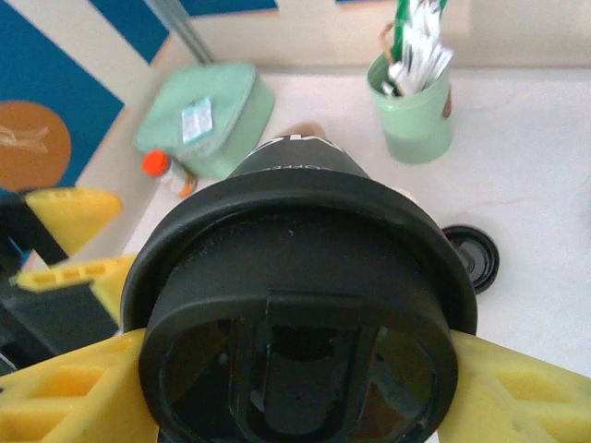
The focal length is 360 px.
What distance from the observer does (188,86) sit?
2.555 feet

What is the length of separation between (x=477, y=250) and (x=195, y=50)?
791 millimetres

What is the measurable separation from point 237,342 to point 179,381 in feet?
0.057

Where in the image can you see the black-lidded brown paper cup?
(297, 242)

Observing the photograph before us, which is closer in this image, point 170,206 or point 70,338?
point 70,338

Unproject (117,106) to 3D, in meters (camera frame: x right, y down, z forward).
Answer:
(-0.375, -0.245, 0.768)

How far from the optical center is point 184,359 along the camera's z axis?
0.074 m

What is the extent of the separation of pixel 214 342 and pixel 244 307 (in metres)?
0.018

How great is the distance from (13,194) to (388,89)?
1.332ft

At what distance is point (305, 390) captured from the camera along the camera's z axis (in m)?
0.077

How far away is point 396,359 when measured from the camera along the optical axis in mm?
75

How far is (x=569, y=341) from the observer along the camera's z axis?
418 millimetres

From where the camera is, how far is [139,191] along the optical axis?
0.856 metres

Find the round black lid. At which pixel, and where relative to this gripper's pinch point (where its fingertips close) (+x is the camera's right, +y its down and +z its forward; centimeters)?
[301,305], offset (0.0, -2.0, -3.3)

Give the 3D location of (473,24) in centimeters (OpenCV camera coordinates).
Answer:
(28.8, -31.6, 57.6)

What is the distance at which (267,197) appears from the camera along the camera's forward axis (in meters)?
0.071

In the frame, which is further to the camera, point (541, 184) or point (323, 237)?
point (541, 184)

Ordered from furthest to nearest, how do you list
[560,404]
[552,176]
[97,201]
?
[552,176] → [97,201] → [560,404]

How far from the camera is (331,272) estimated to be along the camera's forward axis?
0.212 ft
